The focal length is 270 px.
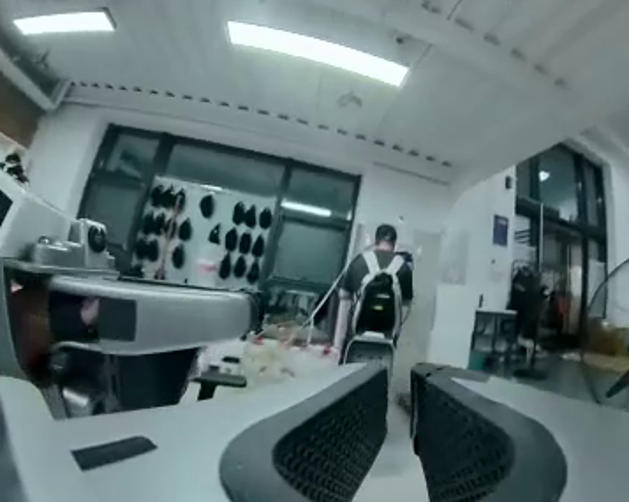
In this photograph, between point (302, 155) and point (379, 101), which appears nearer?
point (379, 101)

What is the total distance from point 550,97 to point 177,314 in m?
2.401

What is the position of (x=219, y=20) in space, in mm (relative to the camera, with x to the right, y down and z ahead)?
(-870, -1742, 1722)

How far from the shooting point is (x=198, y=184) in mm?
3331

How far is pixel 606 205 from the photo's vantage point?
3.607m

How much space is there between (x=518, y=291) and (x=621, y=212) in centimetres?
426.2

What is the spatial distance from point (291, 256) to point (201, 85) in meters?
2.177

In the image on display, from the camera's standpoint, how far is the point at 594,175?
3.787 meters

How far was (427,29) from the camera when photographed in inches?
47.80

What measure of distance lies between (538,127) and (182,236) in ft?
13.088

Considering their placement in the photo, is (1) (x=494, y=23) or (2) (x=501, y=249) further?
(2) (x=501, y=249)

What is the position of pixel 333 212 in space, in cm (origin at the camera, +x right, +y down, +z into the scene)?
(23.5, -49.2, 339.9)

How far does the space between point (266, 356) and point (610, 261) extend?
6.801m

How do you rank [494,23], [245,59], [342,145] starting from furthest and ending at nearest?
1. [342,145]
2. [245,59]
3. [494,23]

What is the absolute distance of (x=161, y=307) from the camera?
125mm

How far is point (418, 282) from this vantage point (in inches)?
102.57

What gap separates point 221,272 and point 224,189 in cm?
99.8

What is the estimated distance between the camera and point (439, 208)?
310.9cm

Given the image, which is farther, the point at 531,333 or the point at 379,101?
the point at 531,333

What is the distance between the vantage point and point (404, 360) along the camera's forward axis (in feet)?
8.239

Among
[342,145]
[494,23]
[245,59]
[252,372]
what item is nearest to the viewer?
[494,23]

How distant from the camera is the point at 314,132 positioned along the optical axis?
3073mm

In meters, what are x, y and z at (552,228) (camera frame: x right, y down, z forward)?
(4.249, -0.374, 3.537)
